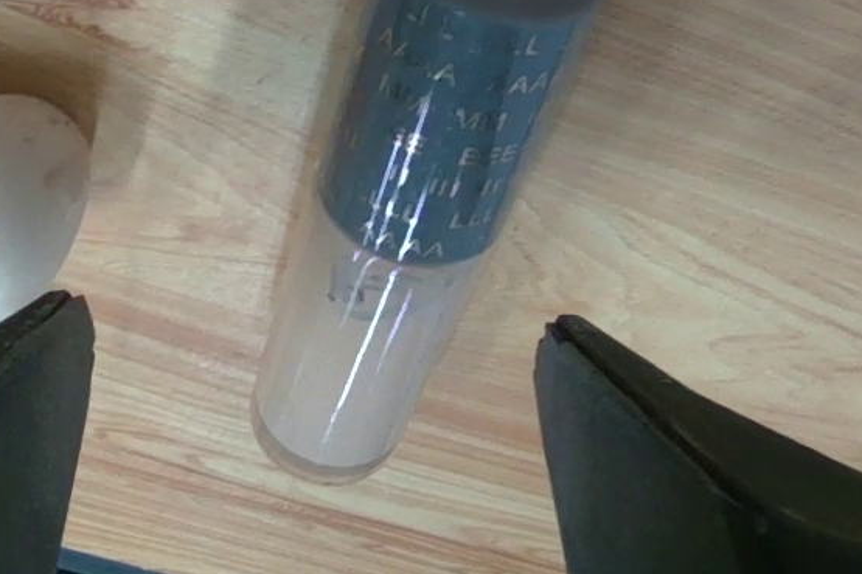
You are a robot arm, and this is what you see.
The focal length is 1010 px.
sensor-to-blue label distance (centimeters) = 13
